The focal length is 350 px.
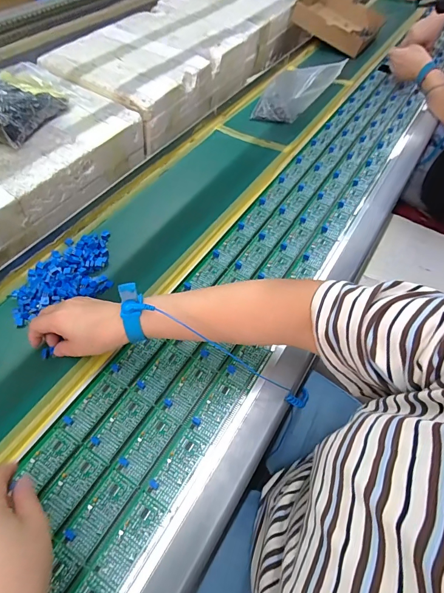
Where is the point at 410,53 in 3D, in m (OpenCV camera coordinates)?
(0.438, -0.562, 0.905)

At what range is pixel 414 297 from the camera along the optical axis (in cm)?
31.7

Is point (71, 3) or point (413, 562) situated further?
point (71, 3)

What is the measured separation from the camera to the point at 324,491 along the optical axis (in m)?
0.268

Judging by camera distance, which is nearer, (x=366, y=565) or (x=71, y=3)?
(x=366, y=565)

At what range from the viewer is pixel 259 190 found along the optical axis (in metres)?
0.663

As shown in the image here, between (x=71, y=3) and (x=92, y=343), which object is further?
(x=71, y=3)

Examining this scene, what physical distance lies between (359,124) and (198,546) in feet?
2.912

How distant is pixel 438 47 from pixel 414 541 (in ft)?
4.954

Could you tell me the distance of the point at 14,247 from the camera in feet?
1.759

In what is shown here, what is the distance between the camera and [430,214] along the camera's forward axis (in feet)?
3.698

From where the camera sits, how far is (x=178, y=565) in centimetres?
29.9

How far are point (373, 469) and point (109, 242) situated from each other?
0.474 m

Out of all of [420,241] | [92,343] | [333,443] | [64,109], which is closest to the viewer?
[333,443]

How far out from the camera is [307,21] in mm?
1040

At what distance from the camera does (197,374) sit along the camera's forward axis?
43.0 centimetres

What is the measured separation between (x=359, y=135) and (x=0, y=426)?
86.6 cm

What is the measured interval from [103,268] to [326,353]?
1.098 feet

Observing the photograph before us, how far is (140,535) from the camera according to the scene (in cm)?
31.4

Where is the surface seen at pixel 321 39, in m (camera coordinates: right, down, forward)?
(0.271, -0.708, 1.065)

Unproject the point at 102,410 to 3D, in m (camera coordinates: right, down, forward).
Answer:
(-0.141, 0.135, 0.385)

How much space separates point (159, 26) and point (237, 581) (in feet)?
3.717

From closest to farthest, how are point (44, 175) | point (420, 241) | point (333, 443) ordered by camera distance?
point (333, 443)
point (44, 175)
point (420, 241)
